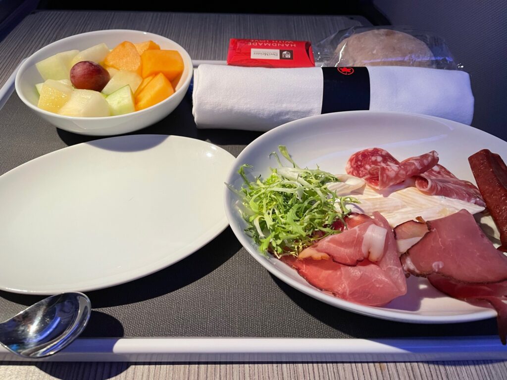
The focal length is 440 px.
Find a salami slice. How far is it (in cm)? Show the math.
Pixel: (387, 167)
Endpoints: (345, 168), (437, 162)
Size in the image = sqrt((437 - 345)^2 + (168 - 162)^2) = 92 px
Physical size ≈ 6.1 cm
Distance from the camera = focal length * physical size / size in the image = 440 * 6.1 / 92 = 29.2 cm
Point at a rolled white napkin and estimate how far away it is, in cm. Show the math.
Pixel: (305, 95)
Endpoints: (192, 97), (470, 90)
Size in the image = sqrt((470 - 192)^2 + (97 - 90)^2) = 278 px
Physical size ≈ 20.9 cm
Distance from the camera = focal length * physical size / size in the image = 440 * 20.9 / 278 = 33.1 cm
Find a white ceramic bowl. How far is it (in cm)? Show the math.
Pixel: (107, 122)
Endpoints: (16, 84), (189, 84)
Size in the image = 189 - 16 = 173 px
Physical size ≈ 12.7 cm
Distance from the camera = focal length * physical size / size in the image = 440 * 12.7 / 173 = 32.3 cm
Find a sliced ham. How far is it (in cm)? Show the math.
Pixel: (359, 274)
Endpoints: (281, 260), (402, 271)
Size in the image = sqrt((402 - 281)^2 + (271 - 260)^2) = 121 px
Physical size ≈ 6.4 cm
Distance from the camera = focal length * physical size / size in the image = 440 * 6.4 / 121 = 23.3 cm
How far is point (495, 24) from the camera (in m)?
0.429
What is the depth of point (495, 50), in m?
0.433
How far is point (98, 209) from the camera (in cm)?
28.4
